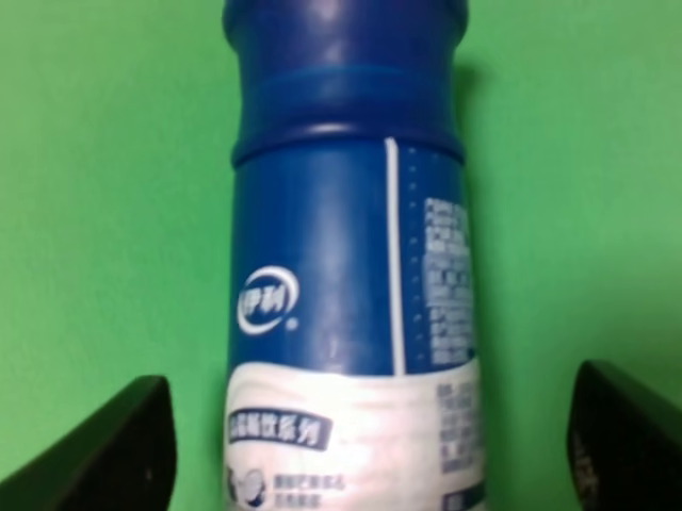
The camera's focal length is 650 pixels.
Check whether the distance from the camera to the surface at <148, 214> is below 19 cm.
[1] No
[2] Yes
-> 2
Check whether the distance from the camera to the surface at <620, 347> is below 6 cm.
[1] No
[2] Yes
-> 1
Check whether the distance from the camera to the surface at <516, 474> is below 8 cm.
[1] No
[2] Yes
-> 1
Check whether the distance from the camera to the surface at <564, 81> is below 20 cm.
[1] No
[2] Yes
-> 2
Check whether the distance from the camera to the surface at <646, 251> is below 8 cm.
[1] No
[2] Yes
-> 1
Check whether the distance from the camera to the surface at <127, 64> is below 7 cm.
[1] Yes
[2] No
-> 2
